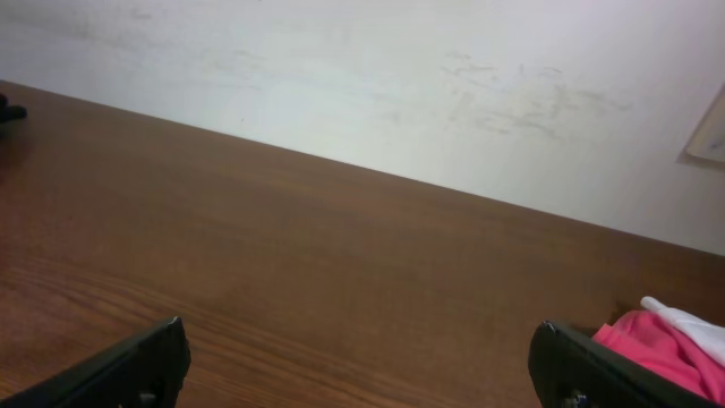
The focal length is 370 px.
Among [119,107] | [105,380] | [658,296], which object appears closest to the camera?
[105,380]

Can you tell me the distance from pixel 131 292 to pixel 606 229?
65.8 centimetres

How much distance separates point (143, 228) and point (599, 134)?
622mm

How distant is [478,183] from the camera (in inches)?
24.08

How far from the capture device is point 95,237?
37.6 centimetres

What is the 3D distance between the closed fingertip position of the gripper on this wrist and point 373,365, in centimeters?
22.4

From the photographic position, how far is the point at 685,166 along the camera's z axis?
0.531 meters

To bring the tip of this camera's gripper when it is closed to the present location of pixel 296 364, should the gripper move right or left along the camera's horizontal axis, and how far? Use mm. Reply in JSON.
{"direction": "left", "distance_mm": 49}

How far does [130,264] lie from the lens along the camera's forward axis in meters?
0.350

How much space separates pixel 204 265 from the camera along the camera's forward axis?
0.367m

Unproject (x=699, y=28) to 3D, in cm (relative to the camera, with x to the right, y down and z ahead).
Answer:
(42.7, -21.8, 45.9)

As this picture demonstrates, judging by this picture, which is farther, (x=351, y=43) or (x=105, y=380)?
(x=351, y=43)

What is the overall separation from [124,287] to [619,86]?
644 millimetres

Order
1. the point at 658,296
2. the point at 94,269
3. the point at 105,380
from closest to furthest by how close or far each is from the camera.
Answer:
the point at 105,380, the point at 94,269, the point at 658,296

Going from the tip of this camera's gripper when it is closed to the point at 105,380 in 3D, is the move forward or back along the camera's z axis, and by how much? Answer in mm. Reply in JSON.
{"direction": "back", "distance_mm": 30}

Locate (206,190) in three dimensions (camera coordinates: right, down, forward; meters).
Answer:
(-0.205, -0.016, 0.493)

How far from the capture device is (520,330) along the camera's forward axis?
0.359 m

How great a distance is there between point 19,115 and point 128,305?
45.1 cm

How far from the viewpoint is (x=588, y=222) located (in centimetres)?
60.0

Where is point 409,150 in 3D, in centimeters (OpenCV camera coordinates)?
(8.4, -8.8, 61.2)

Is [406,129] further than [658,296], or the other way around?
[406,129]

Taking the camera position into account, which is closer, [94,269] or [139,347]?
[139,347]

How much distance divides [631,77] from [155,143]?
2.343 ft

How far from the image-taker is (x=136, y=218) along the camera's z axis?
41.6 centimetres

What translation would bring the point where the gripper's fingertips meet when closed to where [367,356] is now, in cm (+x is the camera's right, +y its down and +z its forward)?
(0.7, 9.2, 20.9)

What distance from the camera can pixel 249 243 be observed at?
1.346 ft

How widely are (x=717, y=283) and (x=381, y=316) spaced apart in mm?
493
